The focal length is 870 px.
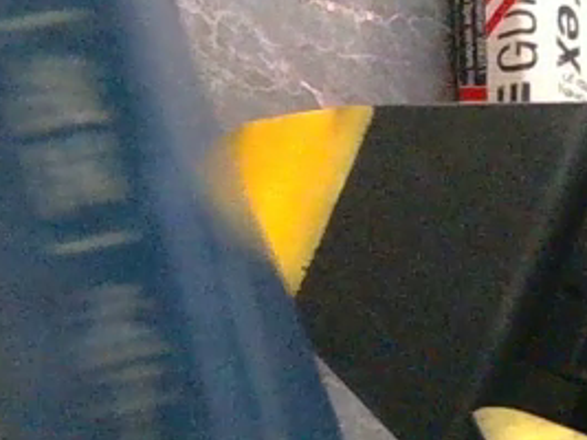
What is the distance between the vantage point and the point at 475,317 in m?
0.124

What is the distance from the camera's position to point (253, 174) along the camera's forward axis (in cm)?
14.8

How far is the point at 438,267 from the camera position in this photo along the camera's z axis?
0.127 metres

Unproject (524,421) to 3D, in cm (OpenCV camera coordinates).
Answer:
(2.3, 2.0, 8.7)

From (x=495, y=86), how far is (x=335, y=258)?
0.377 ft

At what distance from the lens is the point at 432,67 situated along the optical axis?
239 mm

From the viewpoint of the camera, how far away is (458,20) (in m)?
0.247

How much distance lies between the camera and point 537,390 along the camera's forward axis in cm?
12.7

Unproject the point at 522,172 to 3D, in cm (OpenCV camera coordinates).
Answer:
(3.4, -0.7, 12.4)

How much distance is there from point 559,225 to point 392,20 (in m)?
0.118

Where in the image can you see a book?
(45, 161)

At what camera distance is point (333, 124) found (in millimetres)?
136

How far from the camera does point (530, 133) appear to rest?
0.409 feet
